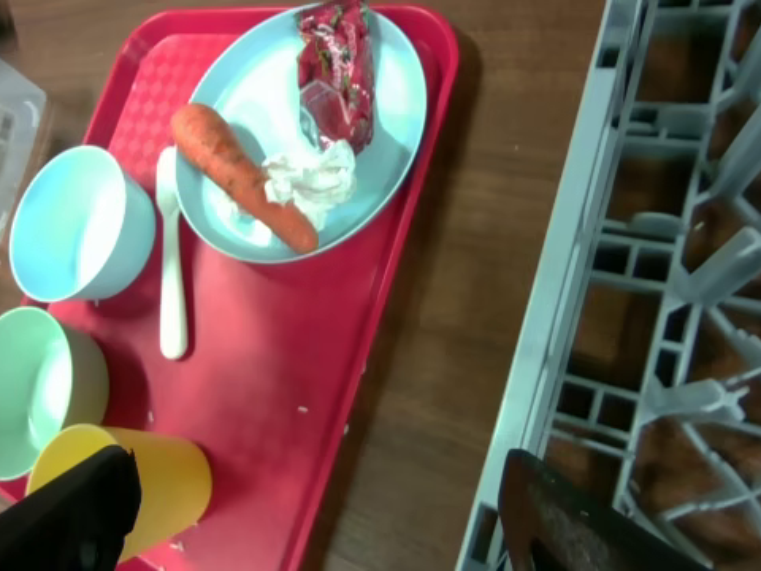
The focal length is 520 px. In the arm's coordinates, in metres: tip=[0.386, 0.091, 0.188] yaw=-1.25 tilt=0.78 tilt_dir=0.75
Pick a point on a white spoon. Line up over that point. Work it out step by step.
White spoon: at (172, 287)
Going straight down, the gripper lands at: (459, 440)
Error right in the picture ~ -0.189 m
Error up in the picture ~ 0.101 m
Picture right, in the arm's axes = (cos(yaw), sin(yaw)) = (cos(-1.25), sin(-1.25)) = (0.315, -0.949)
Picture up, in the arm's axes = (-sin(yaw), cos(yaw)) = (0.949, 0.315)
Move = error right * picture right + error up * picture up = -0.189 * (0.315, -0.949) + 0.101 * (0.949, 0.315) = (0.036, 0.211) m
Target = tip + move = (0.386, 0.091) + (0.036, 0.211) = (0.422, 0.302) m
Distance to move = sqrt(0.036**2 + 0.211**2) = 0.214 m
Lined up before the move (within 0.02 m)? 0.214 >= 0.02, so no
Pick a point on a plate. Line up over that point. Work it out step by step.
Plate: at (246, 88)
Going straight down, the gripper lands at: (459, 440)
Error right in the picture ~ -0.138 m
Error up in the picture ~ 0.251 m
Picture right, in the arm's axes = (cos(yaw), sin(yaw)) = (cos(-1.25), sin(-1.25)) = (0.315, -0.949)
Picture up, in the arm's axes = (-sin(yaw), cos(yaw)) = (0.949, 0.315)
Move = error right * picture right + error up * picture up = -0.138 * (0.315, -0.949) + 0.251 * (0.949, 0.315) = (0.195, 0.210) m
Target = tip + move = (0.386, 0.091) + (0.195, 0.210) = (0.581, 0.301) m
Distance to move = sqrt(0.195**2 + 0.210**2) = 0.287 m
Lined up before the move (within 0.02 m)? 0.287 >= 0.02, so no
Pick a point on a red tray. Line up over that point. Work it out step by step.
Red tray: at (252, 397)
Going straight down, the gripper lands at: (459, 440)
Error right in the picture ~ -0.126 m
Error up in the picture ~ 0.025 m
Picture right, in the arm's axes = (cos(yaw), sin(yaw)) = (cos(-1.25), sin(-1.25)) = (0.315, -0.949)
Picture up, in the arm's axes = (-sin(yaw), cos(yaw)) = (0.949, 0.315)
Move = error right * picture right + error up * picture up = -0.126 * (0.315, -0.949) + 0.025 * (0.949, 0.315) = (-0.016, 0.127) m
Target = tip + move = (0.386, 0.091) + (-0.016, 0.127) = (0.370, 0.218) m
Distance to move = sqrt((-0.016)**2 + 0.127**2) = 0.128 m
Lined up before the move (within 0.02 m)? 0.128 >= 0.02, so no
